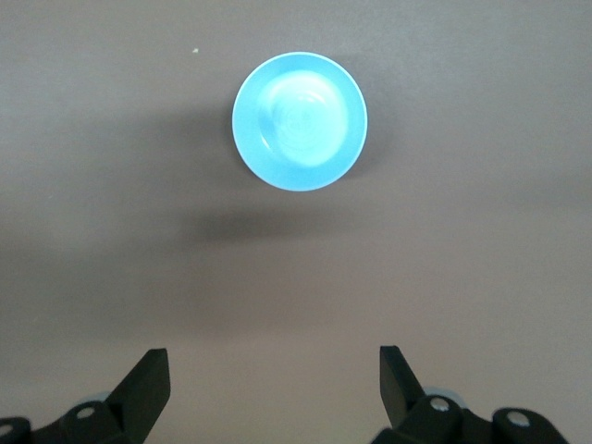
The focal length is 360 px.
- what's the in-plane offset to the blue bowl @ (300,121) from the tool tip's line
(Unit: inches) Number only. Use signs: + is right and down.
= 0.6, -5.4
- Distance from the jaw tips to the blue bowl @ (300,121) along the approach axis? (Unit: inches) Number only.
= 8.4
